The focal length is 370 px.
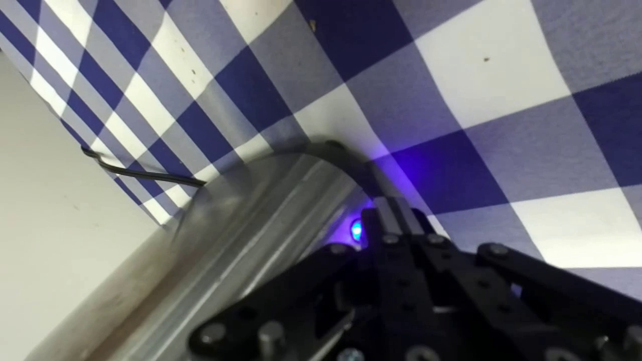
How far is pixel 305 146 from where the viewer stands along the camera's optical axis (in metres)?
0.226

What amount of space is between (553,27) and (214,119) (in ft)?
0.701

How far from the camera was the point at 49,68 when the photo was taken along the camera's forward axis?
0.371 meters

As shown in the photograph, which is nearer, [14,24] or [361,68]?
[361,68]

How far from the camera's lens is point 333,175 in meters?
0.189

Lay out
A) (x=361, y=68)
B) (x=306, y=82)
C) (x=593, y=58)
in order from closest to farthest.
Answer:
(x=593, y=58) → (x=361, y=68) → (x=306, y=82)

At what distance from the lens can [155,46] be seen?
25.3 centimetres

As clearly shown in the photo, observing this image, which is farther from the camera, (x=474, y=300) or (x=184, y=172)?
(x=184, y=172)

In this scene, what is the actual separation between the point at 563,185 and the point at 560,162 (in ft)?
0.040

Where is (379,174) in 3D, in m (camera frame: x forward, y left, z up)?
(0.215, -0.034, 0.005)

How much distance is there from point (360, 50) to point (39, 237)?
2.194ft

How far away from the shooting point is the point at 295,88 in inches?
8.21

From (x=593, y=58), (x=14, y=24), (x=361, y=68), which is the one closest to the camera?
(x=593, y=58)

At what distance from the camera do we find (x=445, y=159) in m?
0.184

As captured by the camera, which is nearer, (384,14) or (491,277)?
(491,277)

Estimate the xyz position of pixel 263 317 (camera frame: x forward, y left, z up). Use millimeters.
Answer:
(89, 14, -33)

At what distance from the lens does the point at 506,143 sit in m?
0.162

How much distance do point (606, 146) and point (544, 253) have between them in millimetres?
69

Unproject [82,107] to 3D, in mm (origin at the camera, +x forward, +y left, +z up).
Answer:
(386, 251, 79)

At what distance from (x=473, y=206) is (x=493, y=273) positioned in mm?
95

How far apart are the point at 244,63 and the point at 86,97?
23.8 centimetres

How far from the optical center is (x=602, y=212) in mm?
158

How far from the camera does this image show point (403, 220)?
148 mm
